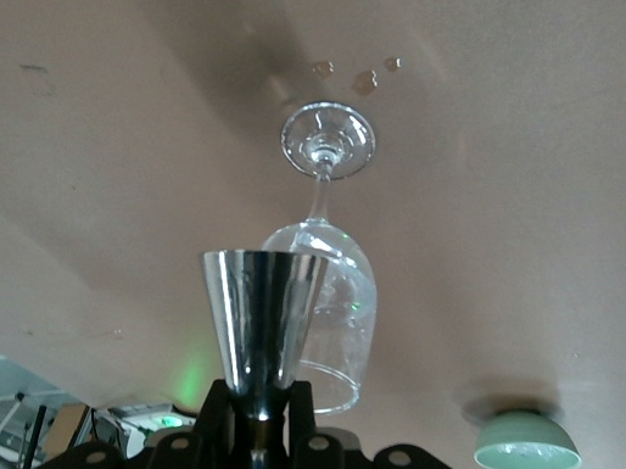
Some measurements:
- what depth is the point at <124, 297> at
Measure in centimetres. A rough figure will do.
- Roughly 56 cm
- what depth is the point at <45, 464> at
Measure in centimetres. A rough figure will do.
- Roughly 10 cm
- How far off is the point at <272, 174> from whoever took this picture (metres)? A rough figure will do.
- Roughly 0.39 m
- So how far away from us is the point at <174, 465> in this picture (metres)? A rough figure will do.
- Roughly 0.10 m
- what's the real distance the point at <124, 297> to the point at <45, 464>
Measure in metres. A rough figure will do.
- Roughly 0.48 m
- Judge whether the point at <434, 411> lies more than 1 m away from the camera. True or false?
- False
